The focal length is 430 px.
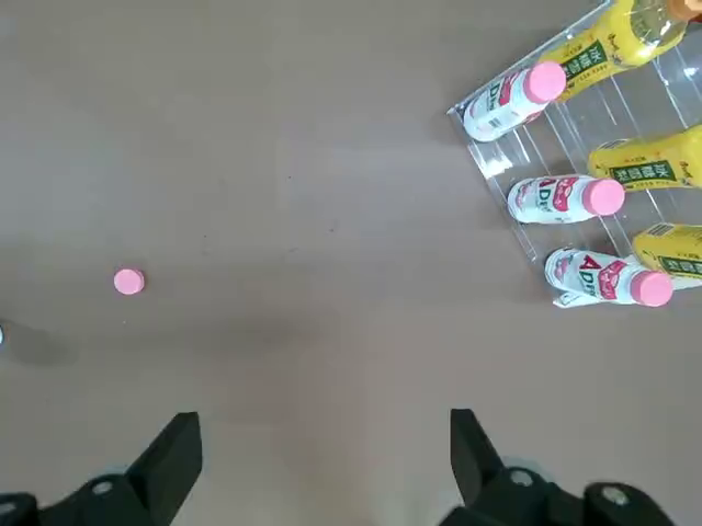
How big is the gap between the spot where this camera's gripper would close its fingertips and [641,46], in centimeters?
42.8

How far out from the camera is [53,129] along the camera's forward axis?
60.2cm

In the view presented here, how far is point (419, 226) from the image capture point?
0.645m

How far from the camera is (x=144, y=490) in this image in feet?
0.345

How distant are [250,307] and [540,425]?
1.671 ft

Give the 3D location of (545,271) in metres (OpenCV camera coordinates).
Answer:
(0.297, 0.010, 0.650)

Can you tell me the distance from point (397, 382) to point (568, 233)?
1.160 ft

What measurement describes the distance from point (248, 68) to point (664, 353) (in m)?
0.790

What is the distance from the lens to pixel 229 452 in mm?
679

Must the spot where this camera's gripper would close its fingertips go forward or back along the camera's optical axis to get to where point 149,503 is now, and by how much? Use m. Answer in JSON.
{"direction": "back", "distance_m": 0.050}

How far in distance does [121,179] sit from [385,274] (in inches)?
16.30

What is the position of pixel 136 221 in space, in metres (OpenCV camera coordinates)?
(-0.319, -0.064, 0.624)

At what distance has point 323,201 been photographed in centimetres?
63.3

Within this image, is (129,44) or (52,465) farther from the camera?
(52,465)

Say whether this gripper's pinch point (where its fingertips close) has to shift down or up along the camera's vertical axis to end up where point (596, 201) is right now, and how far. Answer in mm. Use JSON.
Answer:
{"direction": "up", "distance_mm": 124}

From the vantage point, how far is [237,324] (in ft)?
2.139

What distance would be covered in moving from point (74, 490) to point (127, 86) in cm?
63.4

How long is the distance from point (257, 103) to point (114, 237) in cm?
28.9

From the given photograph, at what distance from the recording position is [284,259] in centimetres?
64.2

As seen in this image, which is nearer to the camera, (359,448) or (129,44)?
(129,44)

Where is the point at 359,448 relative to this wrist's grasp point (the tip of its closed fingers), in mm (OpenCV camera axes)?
(19, 245, 532)

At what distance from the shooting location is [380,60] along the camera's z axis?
610 mm

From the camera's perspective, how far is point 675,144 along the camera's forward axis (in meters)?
0.411

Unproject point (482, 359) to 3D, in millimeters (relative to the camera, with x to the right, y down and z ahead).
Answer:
(207, 152, 678)

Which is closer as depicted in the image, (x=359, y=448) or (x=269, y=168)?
(x=269, y=168)
